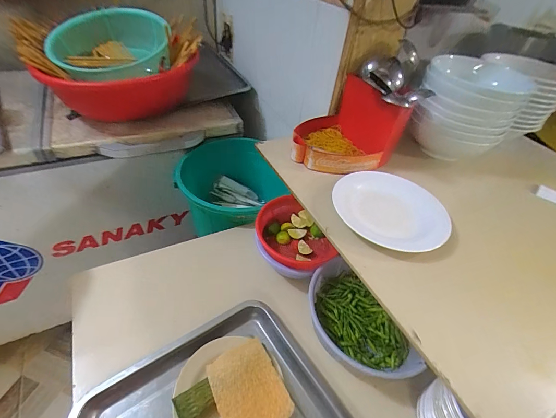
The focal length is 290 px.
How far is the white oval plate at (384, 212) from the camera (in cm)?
49.9
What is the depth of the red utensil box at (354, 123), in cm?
58.9
